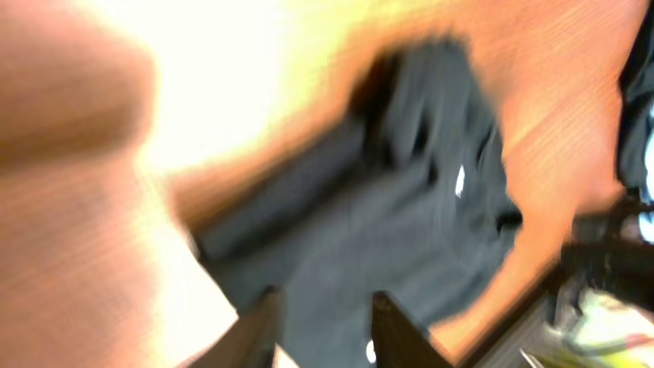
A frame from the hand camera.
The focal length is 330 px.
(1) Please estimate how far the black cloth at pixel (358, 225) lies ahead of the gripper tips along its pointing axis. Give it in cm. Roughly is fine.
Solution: 6 centimetres
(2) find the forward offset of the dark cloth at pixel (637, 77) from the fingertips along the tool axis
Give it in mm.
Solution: 277 millimetres
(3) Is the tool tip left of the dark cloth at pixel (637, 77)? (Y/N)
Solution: Y
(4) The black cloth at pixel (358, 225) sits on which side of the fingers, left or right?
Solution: right
